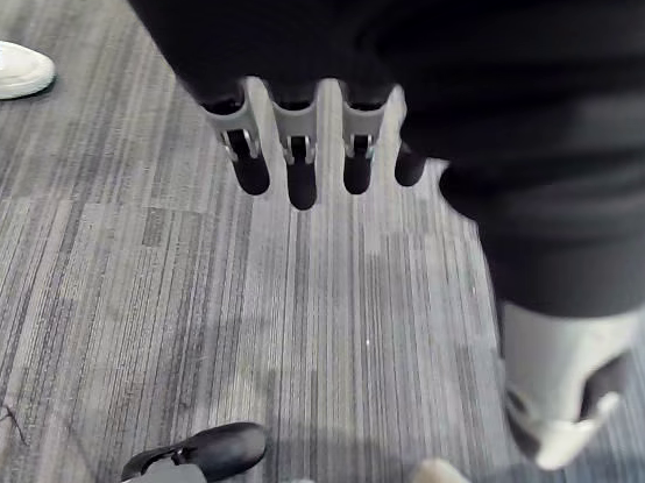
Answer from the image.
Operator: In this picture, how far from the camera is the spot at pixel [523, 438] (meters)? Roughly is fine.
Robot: Estimated at 0.15 meters.
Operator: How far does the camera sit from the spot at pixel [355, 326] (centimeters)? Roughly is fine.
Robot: That's 60 centimeters.
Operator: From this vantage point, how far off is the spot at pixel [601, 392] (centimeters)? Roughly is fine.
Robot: Roughly 12 centimeters from the viewpoint.
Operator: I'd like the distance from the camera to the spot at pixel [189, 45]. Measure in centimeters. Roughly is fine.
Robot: Maybe 7 centimeters.
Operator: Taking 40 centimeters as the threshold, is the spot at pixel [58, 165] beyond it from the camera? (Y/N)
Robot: Y
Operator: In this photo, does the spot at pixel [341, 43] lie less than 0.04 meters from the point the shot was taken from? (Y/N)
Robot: N
